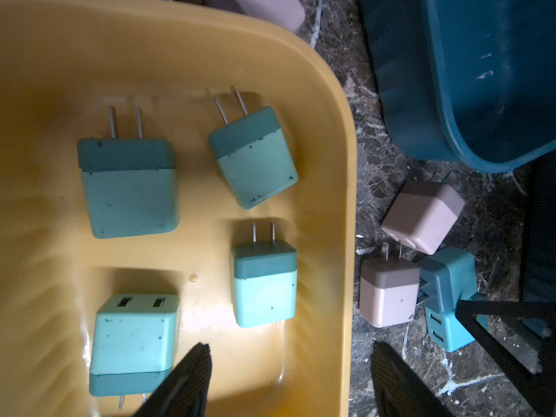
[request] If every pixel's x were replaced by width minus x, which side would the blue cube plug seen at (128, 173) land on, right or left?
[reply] right
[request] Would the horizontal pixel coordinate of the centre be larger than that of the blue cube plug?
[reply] yes
